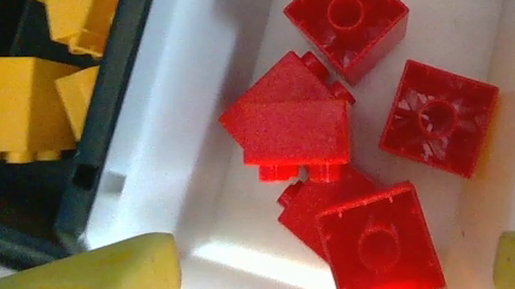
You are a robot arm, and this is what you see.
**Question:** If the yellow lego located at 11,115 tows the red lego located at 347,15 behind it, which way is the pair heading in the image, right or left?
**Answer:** left

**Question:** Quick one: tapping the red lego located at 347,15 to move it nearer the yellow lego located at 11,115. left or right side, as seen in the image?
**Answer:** right

